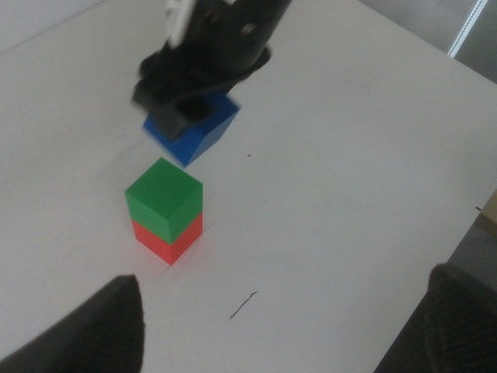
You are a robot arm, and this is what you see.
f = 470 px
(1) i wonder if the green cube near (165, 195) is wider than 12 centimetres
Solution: no
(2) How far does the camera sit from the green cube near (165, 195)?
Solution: approximately 41.7 centimetres
